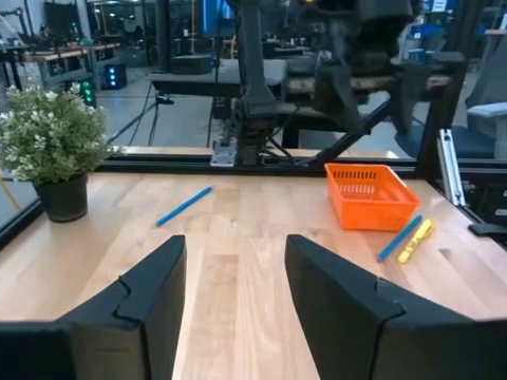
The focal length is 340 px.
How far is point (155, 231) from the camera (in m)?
0.54
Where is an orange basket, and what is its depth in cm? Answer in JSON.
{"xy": [375, 202], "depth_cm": 49.6}
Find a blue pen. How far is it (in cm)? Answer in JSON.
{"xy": [201, 194], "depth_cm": 64.7}
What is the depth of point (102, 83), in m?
4.94
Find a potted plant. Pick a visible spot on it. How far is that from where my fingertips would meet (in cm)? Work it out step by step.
Where the fingertips would meet: pixel (239, 252), depth ~ 11.0 cm
Potted plant: pixel (51, 148), depth ~ 47.3 cm
Ahead = object depth - fingertip depth = 47.3 - 11.0 = 36.3 cm
Right of the fingertips ~ -22.7 cm
Down from the fingertips ~ -8.1 cm
Distance = sqrt(ahead**2 + right**2 + down**2) = sqrt(36.3**2 + (-22.7)**2 + (-8.1)**2) = 43.6 cm
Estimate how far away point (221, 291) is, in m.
0.41
